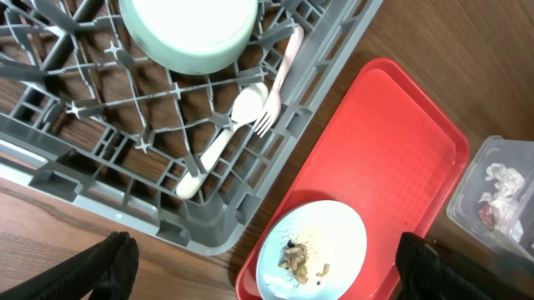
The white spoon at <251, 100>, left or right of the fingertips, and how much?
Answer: 1.8 centimeters to the left
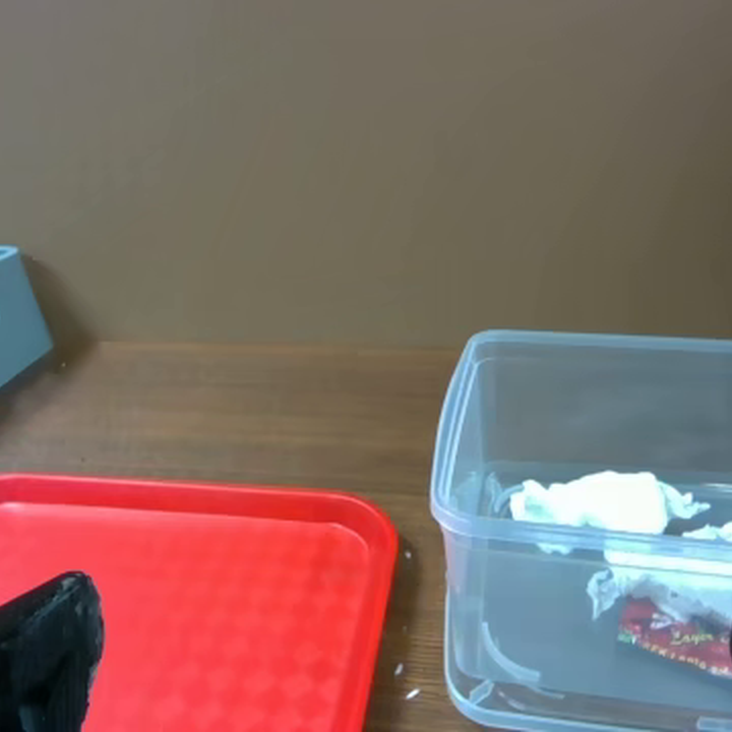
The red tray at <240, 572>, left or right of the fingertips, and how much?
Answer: 9.8 centimeters to the left
